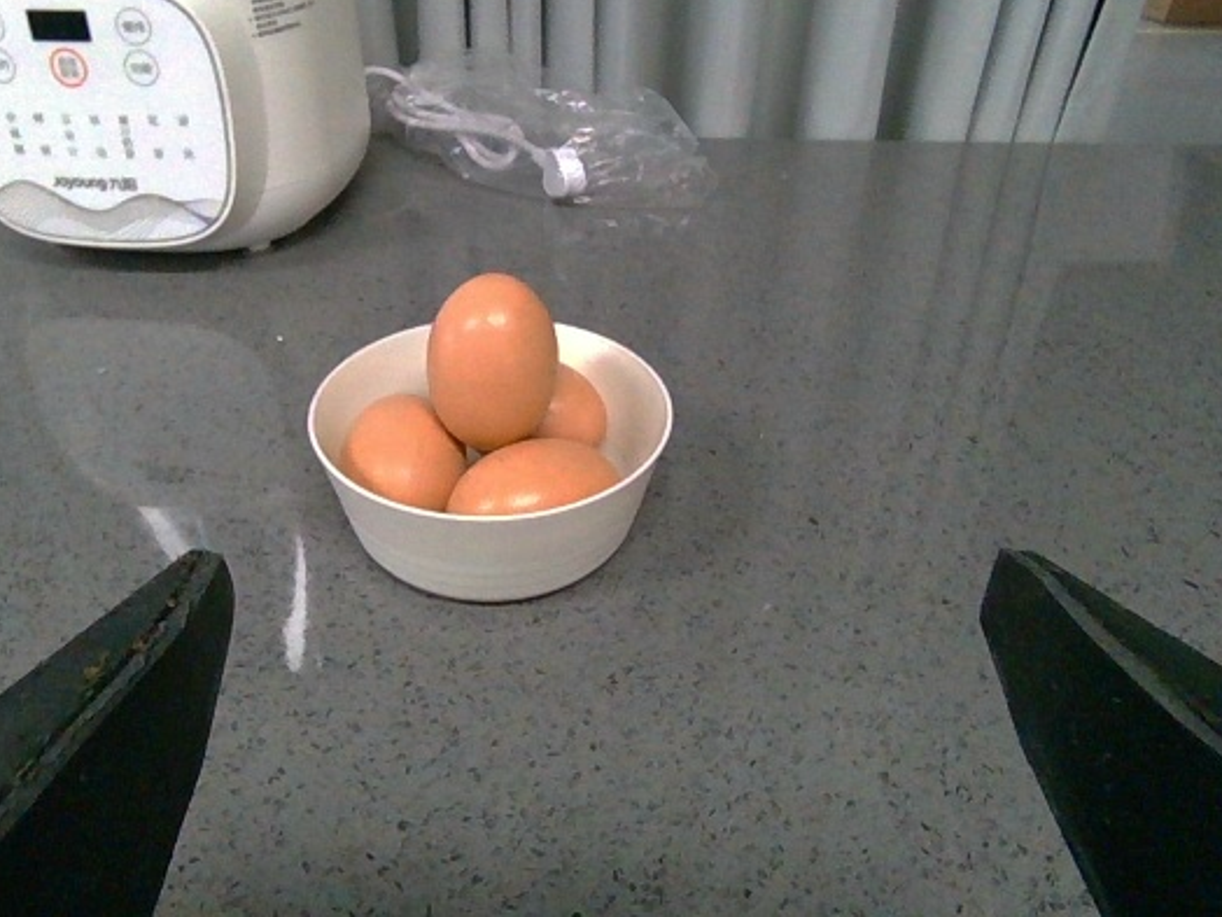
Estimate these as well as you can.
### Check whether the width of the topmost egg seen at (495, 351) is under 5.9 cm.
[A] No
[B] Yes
B

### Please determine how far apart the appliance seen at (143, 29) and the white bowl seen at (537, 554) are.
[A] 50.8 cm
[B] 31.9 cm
B

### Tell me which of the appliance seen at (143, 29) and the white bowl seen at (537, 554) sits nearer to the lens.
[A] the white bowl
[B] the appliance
A

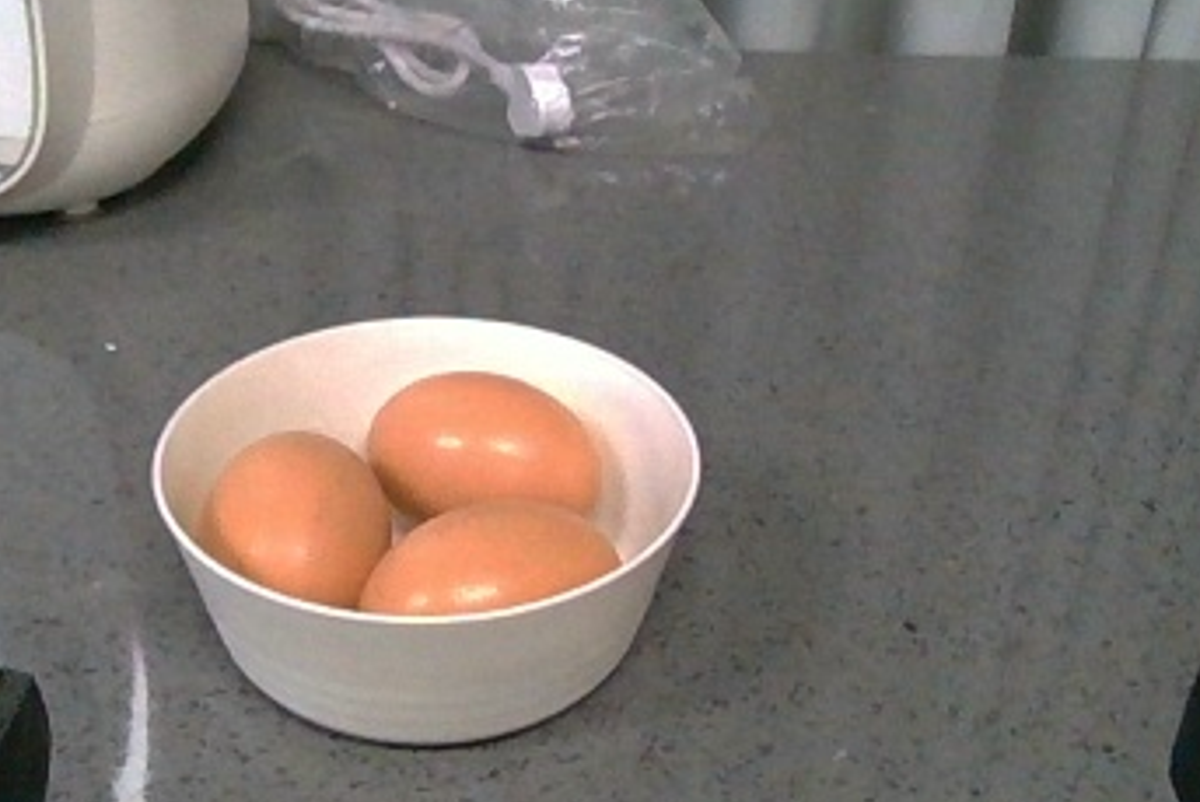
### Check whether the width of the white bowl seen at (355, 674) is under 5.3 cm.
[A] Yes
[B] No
B

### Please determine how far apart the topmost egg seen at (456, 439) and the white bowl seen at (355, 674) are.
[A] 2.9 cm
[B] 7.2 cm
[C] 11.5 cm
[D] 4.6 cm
B

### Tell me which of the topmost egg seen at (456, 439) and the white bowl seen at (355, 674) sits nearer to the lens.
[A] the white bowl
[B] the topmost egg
A

